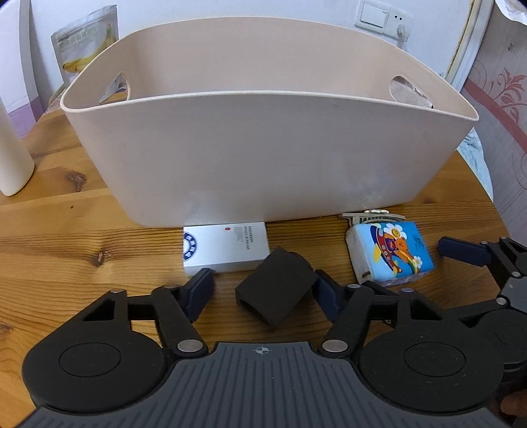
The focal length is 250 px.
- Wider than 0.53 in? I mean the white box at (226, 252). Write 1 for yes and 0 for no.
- 1
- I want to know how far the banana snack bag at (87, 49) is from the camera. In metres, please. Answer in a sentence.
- Measured from the camera, the banana snack bag at (87, 49) is 0.224 m away.
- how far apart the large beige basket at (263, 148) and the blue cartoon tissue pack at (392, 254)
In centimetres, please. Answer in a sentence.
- The estimated distance from the blue cartoon tissue pack at (392, 254) to the large beige basket at (263, 148) is 12.1 cm.
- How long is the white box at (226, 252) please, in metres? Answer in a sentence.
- A ruler laid along the white box at (226, 252) would read about 0.059 m.
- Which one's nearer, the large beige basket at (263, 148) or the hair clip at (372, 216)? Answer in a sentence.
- Of the large beige basket at (263, 148) and the hair clip at (372, 216), the shallower in depth is the large beige basket.
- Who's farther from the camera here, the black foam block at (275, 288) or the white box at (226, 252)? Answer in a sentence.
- Of the black foam block at (275, 288) and the white box at (226, 252), the one farther from the camera is the white box.
